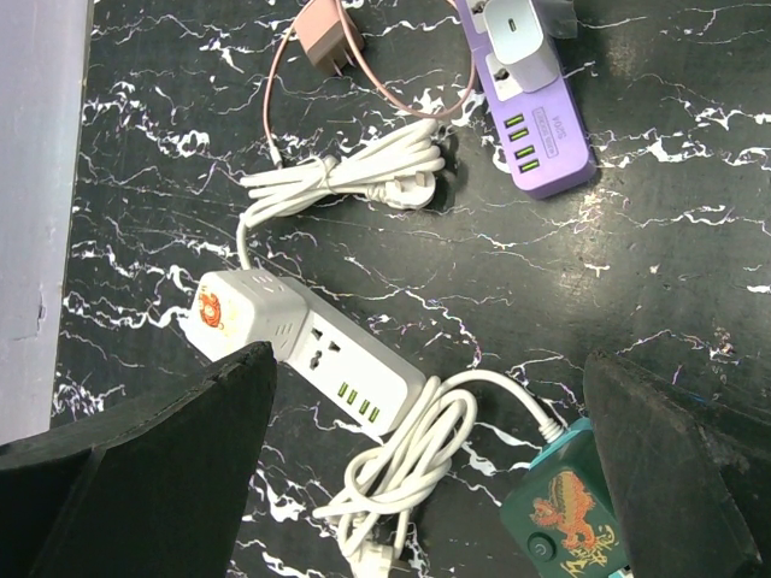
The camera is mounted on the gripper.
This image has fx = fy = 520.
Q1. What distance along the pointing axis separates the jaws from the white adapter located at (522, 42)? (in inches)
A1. 8.1 in.

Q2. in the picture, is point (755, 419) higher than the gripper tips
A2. No.

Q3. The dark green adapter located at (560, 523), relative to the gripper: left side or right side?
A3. Right.

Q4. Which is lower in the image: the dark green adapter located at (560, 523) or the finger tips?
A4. The dark green adapter located at (560, 523).

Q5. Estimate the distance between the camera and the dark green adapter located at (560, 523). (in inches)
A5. 10.2 in.

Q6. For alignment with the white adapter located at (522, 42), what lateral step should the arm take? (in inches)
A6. Right: 1.9 in.

